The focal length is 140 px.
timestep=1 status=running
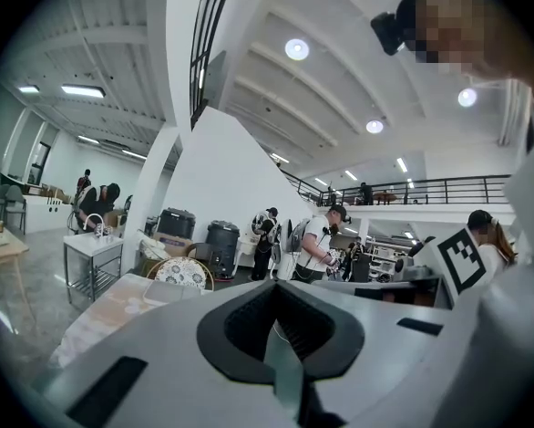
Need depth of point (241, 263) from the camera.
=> Roughly 3.14 m
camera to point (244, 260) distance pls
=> Roughly 3.16 m
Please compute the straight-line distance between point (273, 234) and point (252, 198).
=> Roughly 1.01 m
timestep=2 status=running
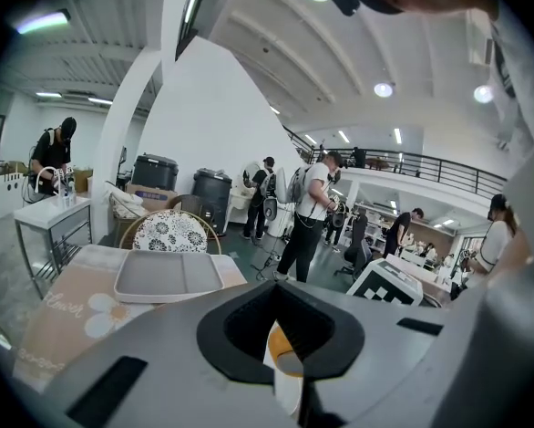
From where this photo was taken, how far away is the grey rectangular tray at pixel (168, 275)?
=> Roughly 0.35 m
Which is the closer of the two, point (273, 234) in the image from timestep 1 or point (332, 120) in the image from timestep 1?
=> Point (273, 234) in the image from timestep 1
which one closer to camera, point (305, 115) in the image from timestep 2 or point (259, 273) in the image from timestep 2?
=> Point (259, 273) in the image from timestep 2
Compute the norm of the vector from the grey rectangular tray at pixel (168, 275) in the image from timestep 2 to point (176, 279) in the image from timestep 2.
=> Roughly 0.03 m
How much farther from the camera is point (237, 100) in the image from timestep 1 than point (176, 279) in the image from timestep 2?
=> 4.29 m
